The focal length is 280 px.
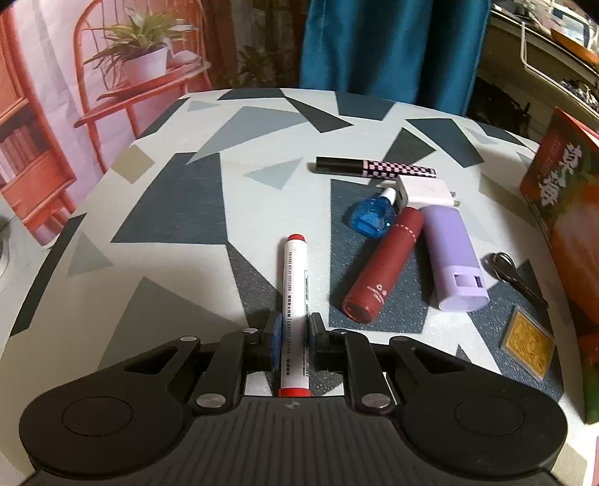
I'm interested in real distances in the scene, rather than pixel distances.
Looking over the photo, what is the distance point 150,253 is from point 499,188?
0.390 metres

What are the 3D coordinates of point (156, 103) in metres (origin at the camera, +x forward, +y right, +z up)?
(0.688, -0.418, 0.449)

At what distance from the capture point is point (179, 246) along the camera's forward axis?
214mm

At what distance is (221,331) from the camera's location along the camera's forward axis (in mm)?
172

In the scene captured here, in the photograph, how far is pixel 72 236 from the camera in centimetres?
22.2

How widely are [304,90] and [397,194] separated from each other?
1.012 ft

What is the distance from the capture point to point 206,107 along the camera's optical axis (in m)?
0.387

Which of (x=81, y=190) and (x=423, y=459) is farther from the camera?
(x=81, y=190)

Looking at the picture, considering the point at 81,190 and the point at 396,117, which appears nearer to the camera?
the point at 396,117

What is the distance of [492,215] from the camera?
24.4 cm

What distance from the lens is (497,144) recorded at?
0.355m

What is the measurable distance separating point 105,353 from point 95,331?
0.022 meters

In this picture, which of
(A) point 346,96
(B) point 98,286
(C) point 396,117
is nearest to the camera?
(B) point 98,286

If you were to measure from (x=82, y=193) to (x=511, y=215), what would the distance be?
3.175ft

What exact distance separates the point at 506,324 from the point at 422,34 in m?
0.458

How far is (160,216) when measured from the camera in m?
0.235

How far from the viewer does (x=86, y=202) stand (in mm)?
253

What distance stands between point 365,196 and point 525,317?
0.186 meters

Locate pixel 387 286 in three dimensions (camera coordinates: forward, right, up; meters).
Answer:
(0.172, 0.060, -0.023)

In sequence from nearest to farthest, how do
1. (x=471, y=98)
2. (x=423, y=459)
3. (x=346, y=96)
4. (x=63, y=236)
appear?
1. (x=423, y=459)
2. (x=63, y=236)
3. (x=346, y=96)
4. (x=471, y=98)

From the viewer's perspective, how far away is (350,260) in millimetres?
208

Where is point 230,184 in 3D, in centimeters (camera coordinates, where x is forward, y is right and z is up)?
(26.1, -6.1, 6.5)

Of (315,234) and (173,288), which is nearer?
(173,288)
